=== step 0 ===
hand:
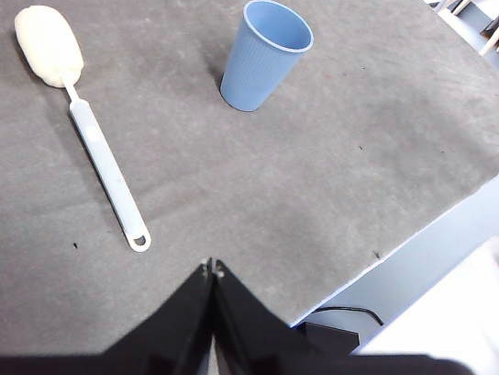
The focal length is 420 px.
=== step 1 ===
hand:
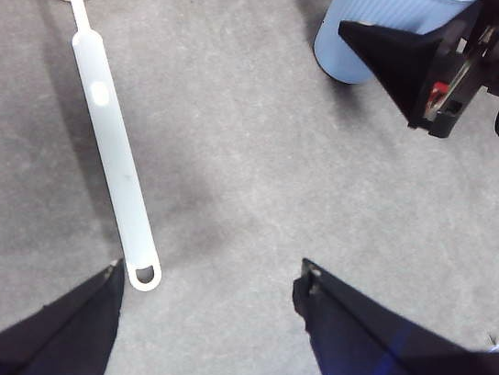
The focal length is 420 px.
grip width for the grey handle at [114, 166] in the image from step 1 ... 0.7 inches.
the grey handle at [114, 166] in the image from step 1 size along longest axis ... 6.6 inches.
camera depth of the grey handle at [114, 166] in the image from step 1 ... 9.9 inches.
